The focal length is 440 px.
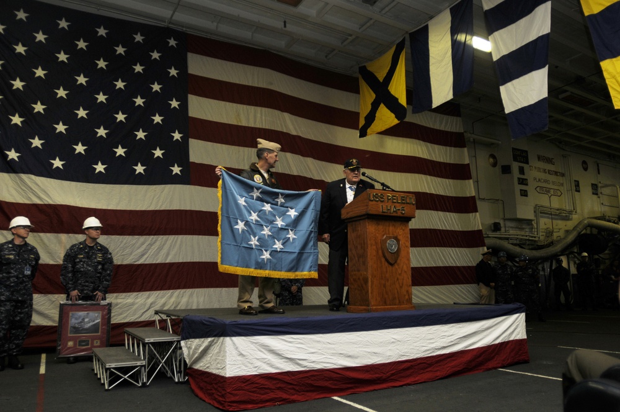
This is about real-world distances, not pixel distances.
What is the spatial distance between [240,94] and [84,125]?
236cm

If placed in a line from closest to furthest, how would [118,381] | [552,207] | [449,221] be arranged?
[118,381] < [449,221] < [552,207]

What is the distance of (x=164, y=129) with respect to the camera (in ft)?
20.9

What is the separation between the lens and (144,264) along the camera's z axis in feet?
19.4

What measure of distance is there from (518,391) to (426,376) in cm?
64

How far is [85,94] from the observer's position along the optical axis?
5.96 m

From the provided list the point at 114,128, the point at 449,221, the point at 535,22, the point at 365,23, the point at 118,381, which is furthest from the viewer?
the point at 449,221

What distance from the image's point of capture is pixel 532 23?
16.5ft

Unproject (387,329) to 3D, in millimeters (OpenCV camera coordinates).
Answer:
(570, 908, 3225)

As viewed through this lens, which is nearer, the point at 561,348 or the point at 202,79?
the point at 561,348

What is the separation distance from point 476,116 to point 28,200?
33.3ft

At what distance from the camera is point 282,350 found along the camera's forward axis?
9.35 feet

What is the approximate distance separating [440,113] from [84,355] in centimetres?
819

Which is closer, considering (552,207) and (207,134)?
(207,134)

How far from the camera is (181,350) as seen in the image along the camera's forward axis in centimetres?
364

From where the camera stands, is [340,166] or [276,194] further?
[340,166]

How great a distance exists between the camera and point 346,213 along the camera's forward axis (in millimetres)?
3725

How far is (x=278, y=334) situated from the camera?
2.86m

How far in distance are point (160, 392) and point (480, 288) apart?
24.6 feet

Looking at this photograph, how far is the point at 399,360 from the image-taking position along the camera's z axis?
3271 mm

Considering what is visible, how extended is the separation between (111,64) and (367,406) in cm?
570

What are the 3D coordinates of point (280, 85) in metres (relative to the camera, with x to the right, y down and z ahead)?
(-0.51, -2.07, 7.55)

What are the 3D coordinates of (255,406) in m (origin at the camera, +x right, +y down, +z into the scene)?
(-0.34, 1.24, 2.71)
